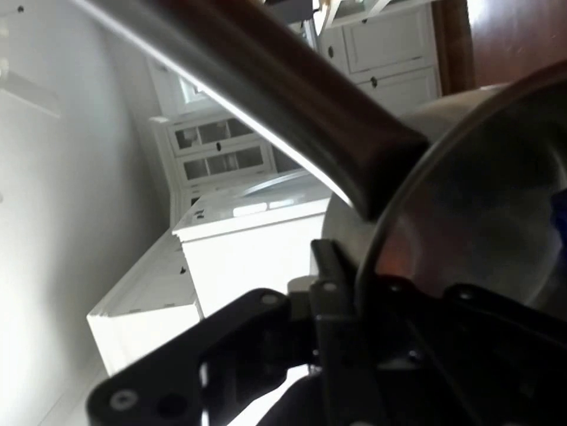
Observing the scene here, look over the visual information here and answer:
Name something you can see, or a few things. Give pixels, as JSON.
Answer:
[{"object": "handle", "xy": [284, 88]}]

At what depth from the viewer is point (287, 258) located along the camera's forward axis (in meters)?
2.750

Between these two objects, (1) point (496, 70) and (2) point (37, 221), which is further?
(2) point (37, 221)

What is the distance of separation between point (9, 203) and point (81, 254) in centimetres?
91.4

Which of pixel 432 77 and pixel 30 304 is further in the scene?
pixel 432 77

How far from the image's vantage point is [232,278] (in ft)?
9.185

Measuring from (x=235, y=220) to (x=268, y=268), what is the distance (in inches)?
14.96

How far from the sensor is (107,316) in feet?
11.239

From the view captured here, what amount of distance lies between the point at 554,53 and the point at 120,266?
451.4cm

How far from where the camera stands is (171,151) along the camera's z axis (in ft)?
19.635

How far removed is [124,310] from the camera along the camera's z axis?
3453 mm

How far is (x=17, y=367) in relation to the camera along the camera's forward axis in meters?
2.850

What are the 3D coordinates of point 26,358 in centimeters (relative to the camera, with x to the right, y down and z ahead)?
(-180.8, 102.4, 293.7)

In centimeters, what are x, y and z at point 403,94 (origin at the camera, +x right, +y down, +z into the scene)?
(132.3, -132.1, 492.9)

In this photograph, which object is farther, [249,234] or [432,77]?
[432,77]

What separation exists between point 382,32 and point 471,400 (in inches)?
204.16

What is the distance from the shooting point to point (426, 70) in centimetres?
484.5

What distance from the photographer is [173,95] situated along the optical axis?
586.9cm
